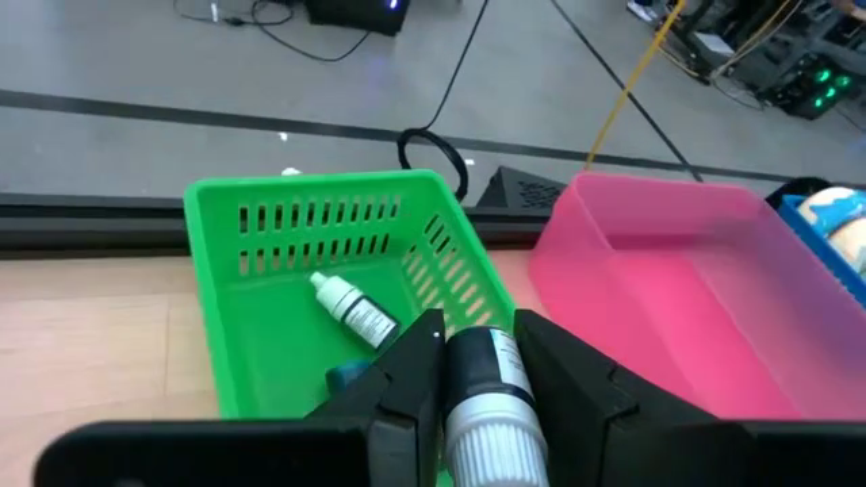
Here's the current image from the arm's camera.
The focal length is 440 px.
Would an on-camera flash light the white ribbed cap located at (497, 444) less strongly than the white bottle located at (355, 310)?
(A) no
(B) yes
A
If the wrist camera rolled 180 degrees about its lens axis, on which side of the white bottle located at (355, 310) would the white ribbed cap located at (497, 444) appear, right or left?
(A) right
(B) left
B
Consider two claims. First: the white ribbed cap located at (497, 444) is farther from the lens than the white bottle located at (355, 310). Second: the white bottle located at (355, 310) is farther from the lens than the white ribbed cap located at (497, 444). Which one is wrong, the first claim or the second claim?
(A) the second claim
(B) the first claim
B
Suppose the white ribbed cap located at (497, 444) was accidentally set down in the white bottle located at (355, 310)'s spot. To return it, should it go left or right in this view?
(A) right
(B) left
A
